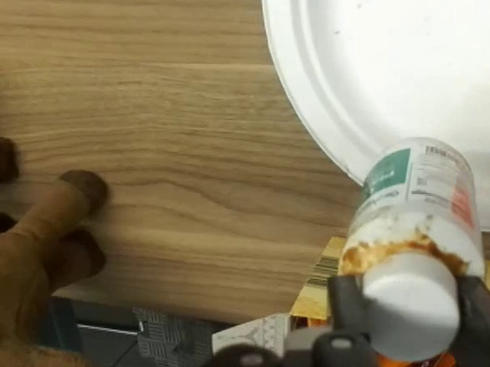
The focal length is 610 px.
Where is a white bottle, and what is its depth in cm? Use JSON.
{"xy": [414, 245], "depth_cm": 16.7}
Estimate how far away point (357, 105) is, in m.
0.312
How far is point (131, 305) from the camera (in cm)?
43.8
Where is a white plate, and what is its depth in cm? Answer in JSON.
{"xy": [425, 19], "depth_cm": 28.8}
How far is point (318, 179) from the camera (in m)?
0.346
